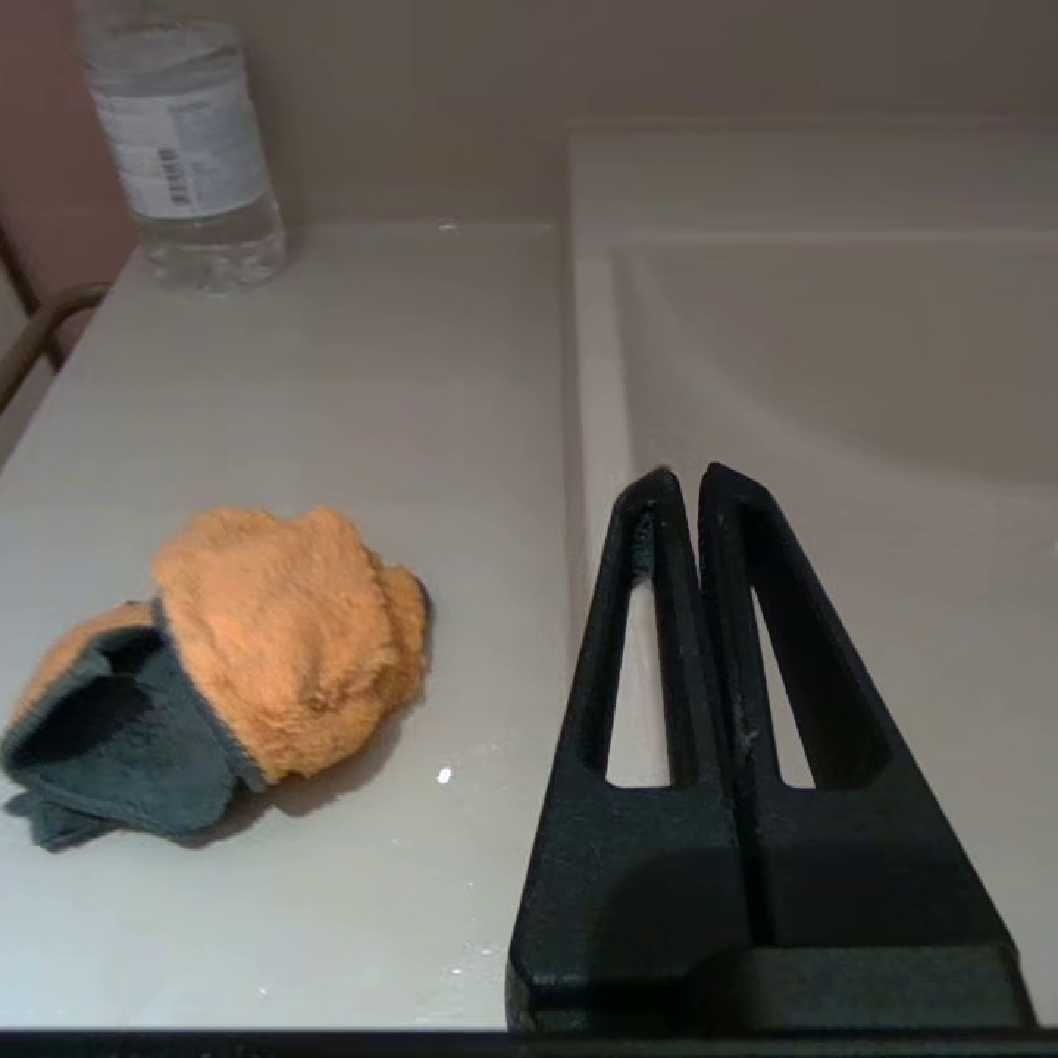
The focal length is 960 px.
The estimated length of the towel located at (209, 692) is 4.7 inches.
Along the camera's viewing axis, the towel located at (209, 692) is 9.3 inches out.
